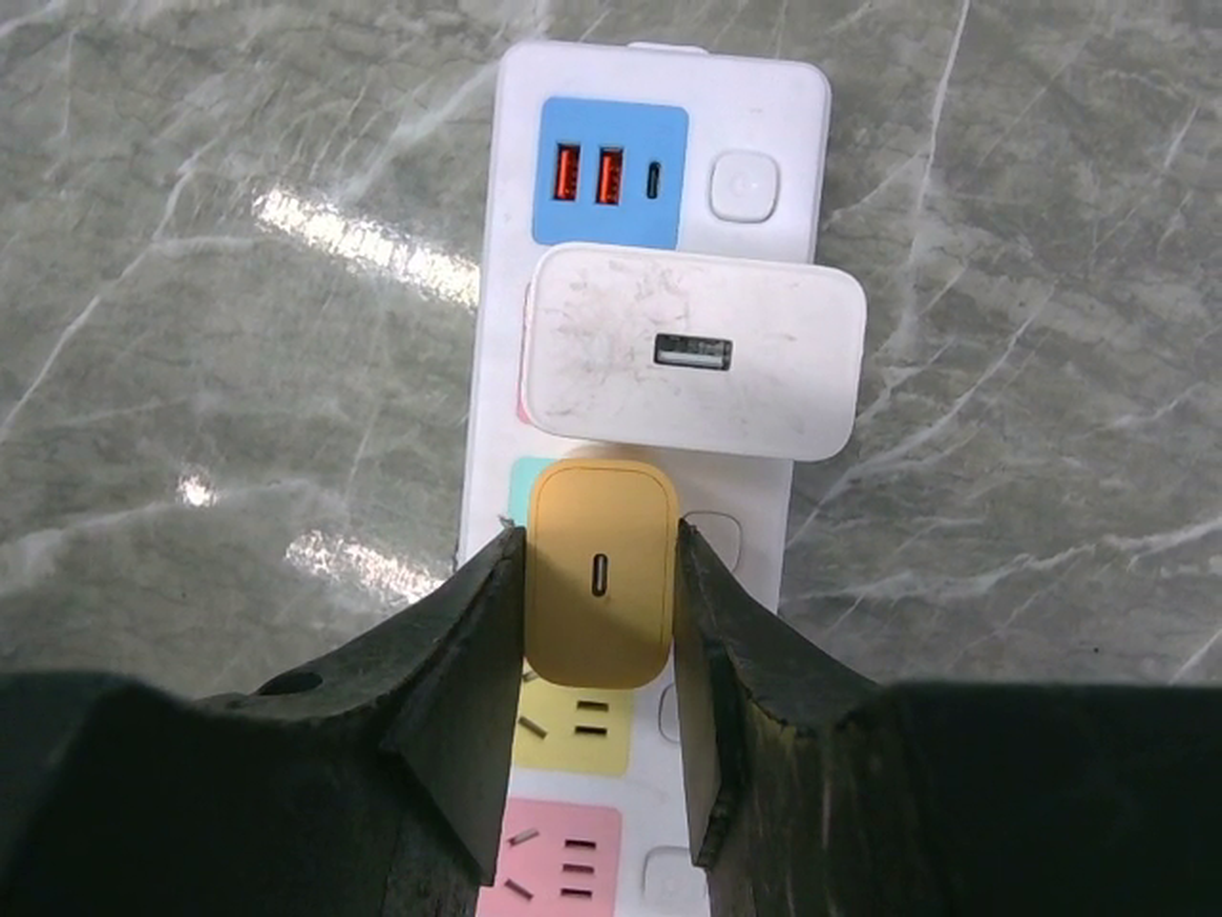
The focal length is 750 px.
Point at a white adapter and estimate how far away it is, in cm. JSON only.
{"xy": [655, 348], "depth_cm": 12.1}
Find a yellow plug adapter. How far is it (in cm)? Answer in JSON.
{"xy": [604, 514], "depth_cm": 13.5}
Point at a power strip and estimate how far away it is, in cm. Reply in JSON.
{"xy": [638, 144], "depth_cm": 17.3}
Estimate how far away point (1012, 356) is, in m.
0.204
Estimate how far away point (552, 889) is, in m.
0.185
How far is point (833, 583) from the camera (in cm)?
20.9
